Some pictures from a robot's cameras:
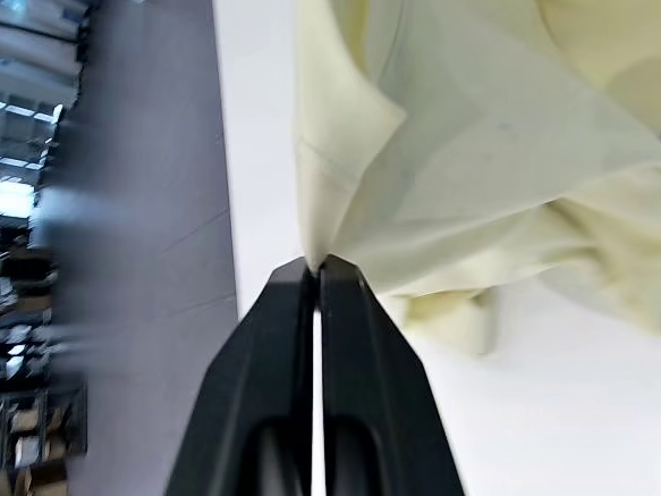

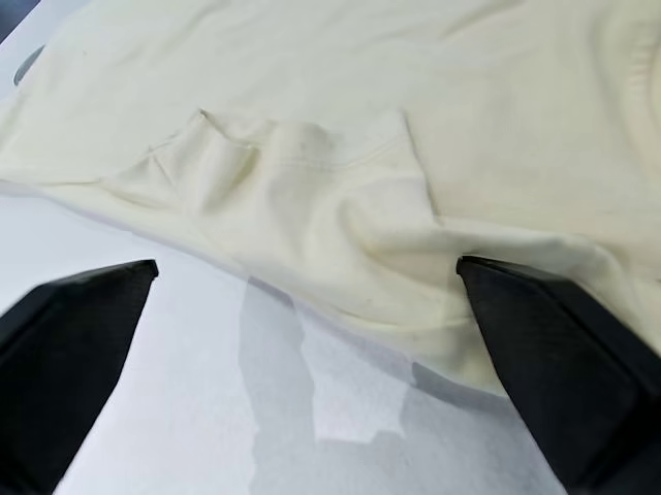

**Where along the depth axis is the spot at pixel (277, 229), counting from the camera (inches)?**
4.5 inches

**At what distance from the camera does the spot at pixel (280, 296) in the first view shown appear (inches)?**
2.9 inches

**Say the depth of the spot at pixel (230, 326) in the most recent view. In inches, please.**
5.7 inches

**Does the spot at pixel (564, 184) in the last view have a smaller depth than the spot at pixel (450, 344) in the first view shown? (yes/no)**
Yes

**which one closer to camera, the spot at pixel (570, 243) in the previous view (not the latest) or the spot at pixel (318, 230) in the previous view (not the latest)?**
The spot at pixel (318, 230) in the previous view (not the latest)

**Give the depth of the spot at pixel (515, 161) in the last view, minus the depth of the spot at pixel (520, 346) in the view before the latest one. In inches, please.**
-4.2 inches

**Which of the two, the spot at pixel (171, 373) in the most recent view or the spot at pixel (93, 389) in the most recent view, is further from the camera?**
The spot at pixel (171, 373) in the most recent view

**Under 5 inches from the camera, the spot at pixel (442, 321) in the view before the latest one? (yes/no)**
No

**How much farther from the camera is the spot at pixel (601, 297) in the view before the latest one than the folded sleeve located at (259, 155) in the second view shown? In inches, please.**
1.5 inches

